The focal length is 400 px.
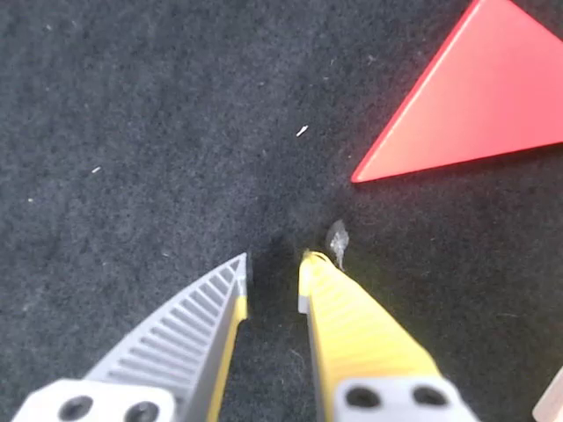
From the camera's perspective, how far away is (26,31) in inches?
4.87

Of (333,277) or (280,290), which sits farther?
(280,290)

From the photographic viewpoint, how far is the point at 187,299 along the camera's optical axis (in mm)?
107

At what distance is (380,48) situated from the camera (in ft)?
0.41

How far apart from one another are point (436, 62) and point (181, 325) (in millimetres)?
101

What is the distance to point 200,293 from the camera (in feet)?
0.36

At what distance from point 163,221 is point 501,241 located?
11.2cm

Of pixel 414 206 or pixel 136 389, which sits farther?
pixel 414 206

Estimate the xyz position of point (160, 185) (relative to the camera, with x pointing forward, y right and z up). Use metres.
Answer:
(0.130, -0.036, 0.007)

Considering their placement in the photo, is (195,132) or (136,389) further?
(195,132)

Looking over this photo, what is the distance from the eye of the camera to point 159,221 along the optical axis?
132 millimetres

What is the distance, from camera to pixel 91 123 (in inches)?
5.03

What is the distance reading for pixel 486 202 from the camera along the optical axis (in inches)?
5.18

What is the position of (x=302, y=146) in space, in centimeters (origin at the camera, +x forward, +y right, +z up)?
(12.8, 1.0, 1.9)

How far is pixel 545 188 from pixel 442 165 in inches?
1.39

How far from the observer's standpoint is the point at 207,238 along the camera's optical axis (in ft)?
0.44

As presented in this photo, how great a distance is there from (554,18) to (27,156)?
172mm
